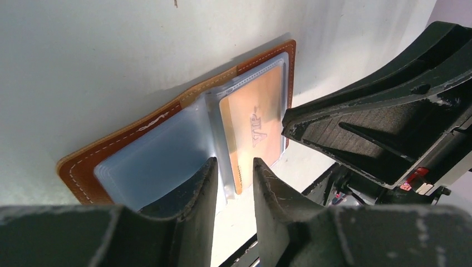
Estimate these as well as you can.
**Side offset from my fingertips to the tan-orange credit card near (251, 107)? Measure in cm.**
right by 1.1 centimetres

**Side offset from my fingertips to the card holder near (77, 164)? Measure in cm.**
left by 6.4 centimetres

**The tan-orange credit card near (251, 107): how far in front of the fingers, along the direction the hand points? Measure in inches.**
1.3 inches

